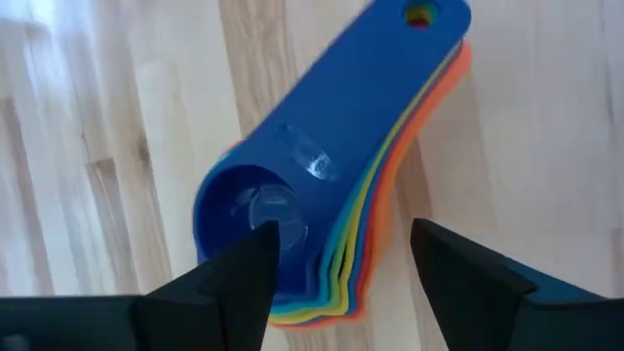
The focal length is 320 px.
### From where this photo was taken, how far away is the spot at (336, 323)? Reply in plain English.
20.1 centimetres or so.

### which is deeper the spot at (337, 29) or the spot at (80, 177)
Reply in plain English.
I'd go with the spot at (80, 177).

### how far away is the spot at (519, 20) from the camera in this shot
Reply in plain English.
14.4 centimetres, roughly.

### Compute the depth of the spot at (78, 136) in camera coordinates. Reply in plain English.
About 28.9 centimetres from the camera.

